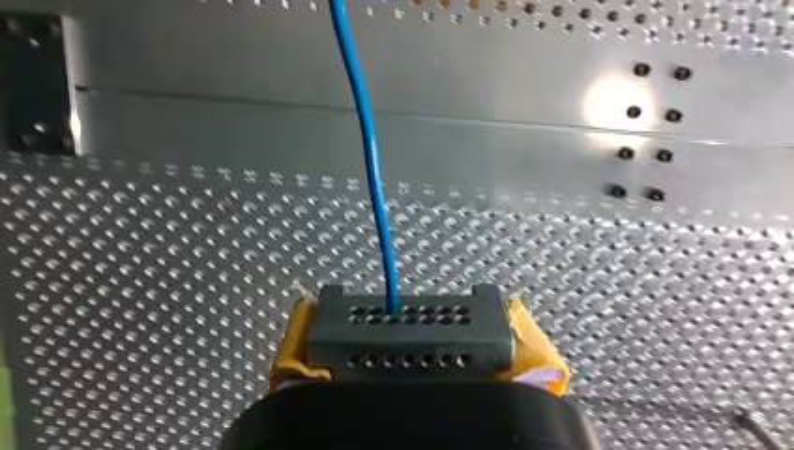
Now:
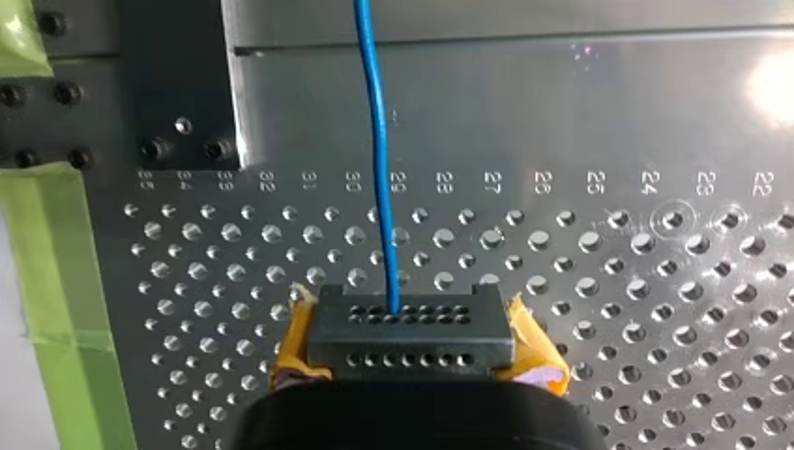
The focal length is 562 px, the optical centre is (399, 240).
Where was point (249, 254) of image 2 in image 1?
[80, 206]
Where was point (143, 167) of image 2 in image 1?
[13, 149]
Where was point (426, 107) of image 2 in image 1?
[187, 131]
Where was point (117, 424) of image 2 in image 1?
out of view
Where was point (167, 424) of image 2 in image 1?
[19, 316]
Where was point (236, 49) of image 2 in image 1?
[77, 87]
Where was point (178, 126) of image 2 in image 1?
[38, 127]
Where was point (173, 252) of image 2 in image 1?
[30, 202]
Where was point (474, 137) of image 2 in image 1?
[213, 149]
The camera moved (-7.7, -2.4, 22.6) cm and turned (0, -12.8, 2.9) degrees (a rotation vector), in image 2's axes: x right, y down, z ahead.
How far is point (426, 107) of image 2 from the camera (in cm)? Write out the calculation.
Same point in image 1: (187, 131)
Lens distortion: small
Without the rotation = (187, 131) rotated by (0, 12.8, -2.9) degrees = (316, 144)
Parallax in x = 316 − 426 = -110 px
Pixels from centre = 316 − 399 = -83 px
Depth = (focal length × move right − pixels from centre × move ahead) / parallax = (562 × (-7.7) − (-83) × 22.6) / (-110) = (-4327.4 − (-1875.8)) / (-110) = -2451.6 / (-110) = 22.3 cm
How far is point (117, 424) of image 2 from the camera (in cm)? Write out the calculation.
Same point in image 1: out of view, so can't triangulate
Depth ≈ 31.5 cm
